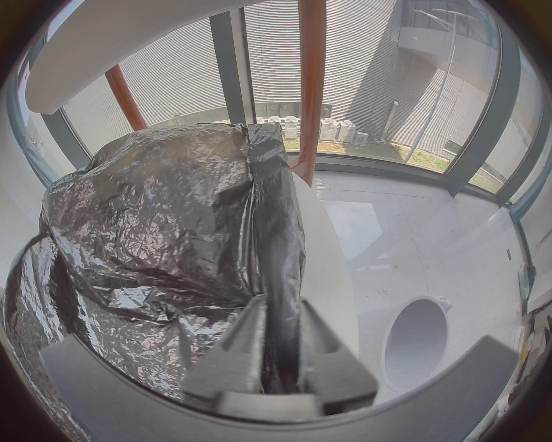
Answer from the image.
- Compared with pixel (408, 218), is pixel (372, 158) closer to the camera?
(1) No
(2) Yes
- 1
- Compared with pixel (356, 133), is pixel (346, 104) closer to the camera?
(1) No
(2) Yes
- 2
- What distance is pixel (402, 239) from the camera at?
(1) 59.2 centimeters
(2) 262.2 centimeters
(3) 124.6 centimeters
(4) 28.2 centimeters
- 1
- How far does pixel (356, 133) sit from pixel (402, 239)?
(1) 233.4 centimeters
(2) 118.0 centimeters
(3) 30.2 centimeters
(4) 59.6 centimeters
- 4
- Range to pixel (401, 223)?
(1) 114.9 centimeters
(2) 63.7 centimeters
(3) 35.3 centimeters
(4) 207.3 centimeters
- 2
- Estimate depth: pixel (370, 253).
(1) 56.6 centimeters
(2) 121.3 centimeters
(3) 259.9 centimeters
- 1
